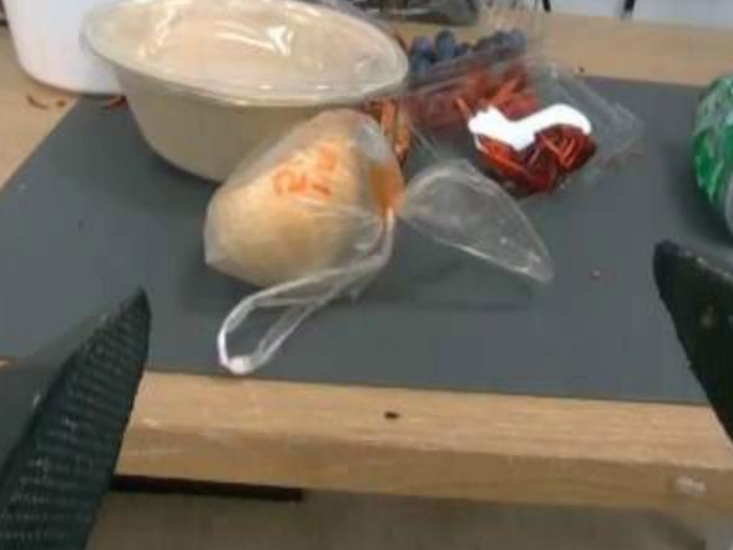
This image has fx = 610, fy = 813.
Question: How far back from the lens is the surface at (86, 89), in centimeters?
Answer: 47.6

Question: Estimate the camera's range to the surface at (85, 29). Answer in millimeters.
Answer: 371

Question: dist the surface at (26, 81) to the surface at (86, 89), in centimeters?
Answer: 6.3

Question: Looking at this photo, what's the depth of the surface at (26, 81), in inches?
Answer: 19.4

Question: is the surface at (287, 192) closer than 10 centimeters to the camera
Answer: no

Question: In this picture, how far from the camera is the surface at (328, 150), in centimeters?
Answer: 28.1

